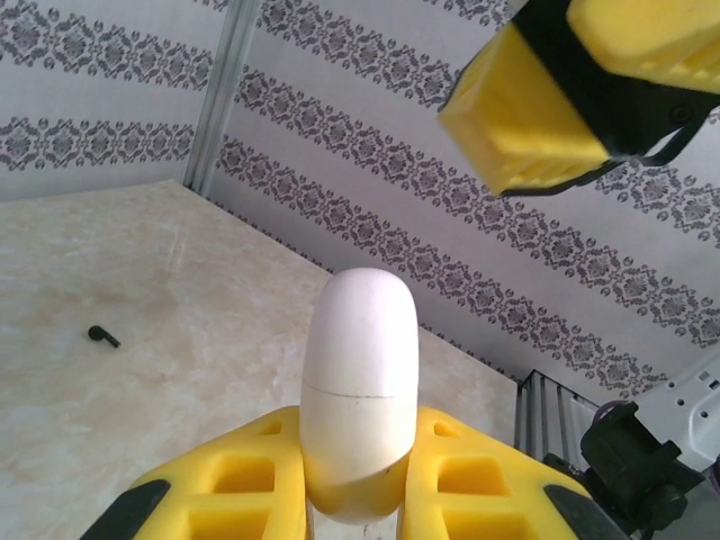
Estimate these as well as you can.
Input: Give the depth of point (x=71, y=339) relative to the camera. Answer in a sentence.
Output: Point (x=71, y=339) has a depth from the camera of 41.9 centimetres.
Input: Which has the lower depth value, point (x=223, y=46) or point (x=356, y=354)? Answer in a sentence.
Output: Of point (x=223, y=46) and point (x=356, y=354), the one in front from the camera's view is point (x=356, y=354).
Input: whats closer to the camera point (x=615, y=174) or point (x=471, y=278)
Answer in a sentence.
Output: In this photo, of point (x=615, y=174) and point (x=471, y=278), the one closer to the camera is point (x=615, y=174).
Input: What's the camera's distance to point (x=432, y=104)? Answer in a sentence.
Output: The estimated depth of point (x=432, y=104) from the camera is 70.1 centimetres.
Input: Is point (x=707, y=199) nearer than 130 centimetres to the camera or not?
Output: Yes.
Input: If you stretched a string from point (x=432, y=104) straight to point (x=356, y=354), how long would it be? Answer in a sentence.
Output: The real-world distance between point (x=432, y=104) and point (x=356, y=354) is approximately 70.2 centimetres.
